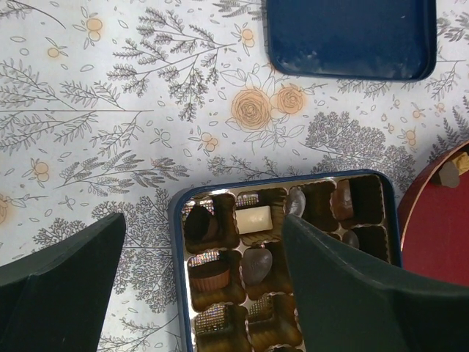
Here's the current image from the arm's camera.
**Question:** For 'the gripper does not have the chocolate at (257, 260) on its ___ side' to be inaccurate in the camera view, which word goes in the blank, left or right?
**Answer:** Right

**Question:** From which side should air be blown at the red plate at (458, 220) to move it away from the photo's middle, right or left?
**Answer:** Left

